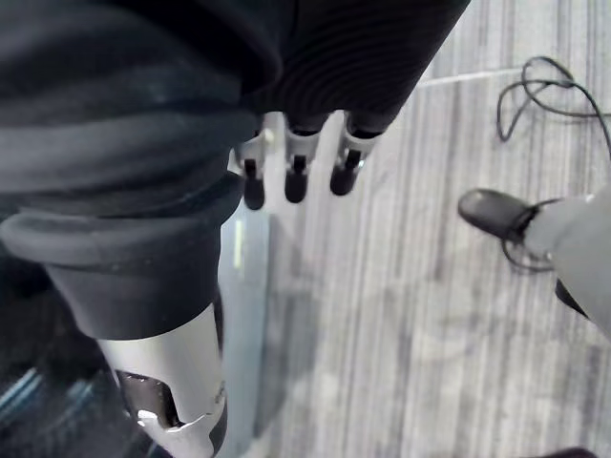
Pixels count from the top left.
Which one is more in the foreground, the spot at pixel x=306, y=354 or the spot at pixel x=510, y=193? the spot at pixel x=510, y=193
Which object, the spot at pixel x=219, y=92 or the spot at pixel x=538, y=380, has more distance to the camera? the spot at pixel x=538, y=380
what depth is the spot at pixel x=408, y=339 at 22.4 inches
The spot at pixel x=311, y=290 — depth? 26.0 inches
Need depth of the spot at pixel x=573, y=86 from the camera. 19.2 inches
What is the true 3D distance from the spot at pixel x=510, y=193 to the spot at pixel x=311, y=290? 16.8 inches
